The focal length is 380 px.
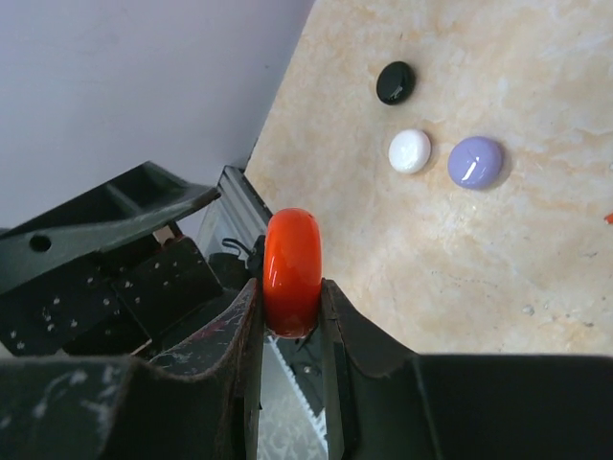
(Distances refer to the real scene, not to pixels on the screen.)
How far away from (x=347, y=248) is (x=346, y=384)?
423 millimetres

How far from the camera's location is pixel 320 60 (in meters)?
0.563

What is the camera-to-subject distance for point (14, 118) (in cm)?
55.0

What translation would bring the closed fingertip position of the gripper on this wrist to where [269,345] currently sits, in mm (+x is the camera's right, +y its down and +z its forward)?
(-56, 162, 461)

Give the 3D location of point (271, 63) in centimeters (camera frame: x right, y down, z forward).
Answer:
(-6.4, -31.1, 68.7)

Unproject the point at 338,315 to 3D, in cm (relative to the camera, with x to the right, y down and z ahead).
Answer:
(0.9, 2.2, 10.1)

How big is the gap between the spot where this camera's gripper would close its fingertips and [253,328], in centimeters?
4.8

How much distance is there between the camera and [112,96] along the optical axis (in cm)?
59.5

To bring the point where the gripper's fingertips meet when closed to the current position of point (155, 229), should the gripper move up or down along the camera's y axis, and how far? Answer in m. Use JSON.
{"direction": "up", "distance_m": 0.022}

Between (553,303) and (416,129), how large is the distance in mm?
213

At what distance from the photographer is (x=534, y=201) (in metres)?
0.322

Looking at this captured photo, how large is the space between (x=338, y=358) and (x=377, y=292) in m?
0.377

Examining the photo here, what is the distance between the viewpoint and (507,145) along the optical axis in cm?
34.3

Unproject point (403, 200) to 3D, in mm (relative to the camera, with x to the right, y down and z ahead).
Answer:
(111, -37, 430)

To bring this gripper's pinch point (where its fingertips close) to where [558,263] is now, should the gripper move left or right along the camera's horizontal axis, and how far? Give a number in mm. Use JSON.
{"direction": "right", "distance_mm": 211}

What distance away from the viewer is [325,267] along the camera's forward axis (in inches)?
20.70

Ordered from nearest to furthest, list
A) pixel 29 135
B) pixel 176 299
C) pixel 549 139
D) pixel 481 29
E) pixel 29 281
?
1. pixel 29 281
2. pixel 176 299
3. pixel 549 139
4. pixel 481 29
5. pixel 29 135

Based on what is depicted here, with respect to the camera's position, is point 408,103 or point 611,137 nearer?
point 611,137

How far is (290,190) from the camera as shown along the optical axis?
600 mm

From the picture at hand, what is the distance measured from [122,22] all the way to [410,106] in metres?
0.435

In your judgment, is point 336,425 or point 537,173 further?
point 537,173

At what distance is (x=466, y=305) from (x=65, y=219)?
1.108ft

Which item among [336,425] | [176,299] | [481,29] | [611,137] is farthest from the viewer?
[481,29]

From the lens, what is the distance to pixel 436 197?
0.397 m

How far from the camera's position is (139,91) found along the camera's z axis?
60.9 cm

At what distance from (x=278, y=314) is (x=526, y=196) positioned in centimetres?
29.2
